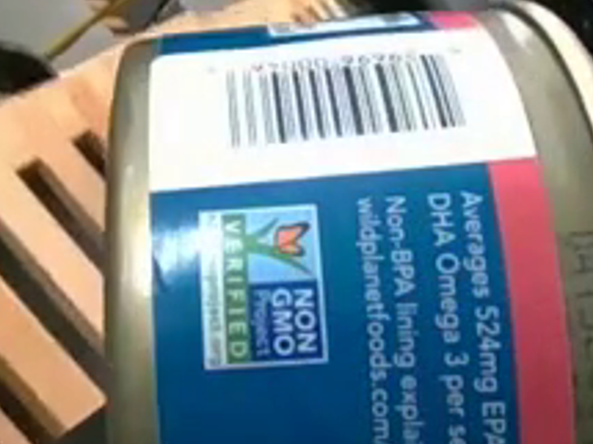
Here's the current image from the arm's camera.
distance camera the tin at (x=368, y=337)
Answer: 2.8 inches
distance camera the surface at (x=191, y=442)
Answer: 2.7 inches
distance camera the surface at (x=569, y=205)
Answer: 2.9 inches
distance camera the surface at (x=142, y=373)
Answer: 2.8 inches
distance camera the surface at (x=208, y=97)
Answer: 3.3 inches
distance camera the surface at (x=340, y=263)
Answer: 2.9 inches
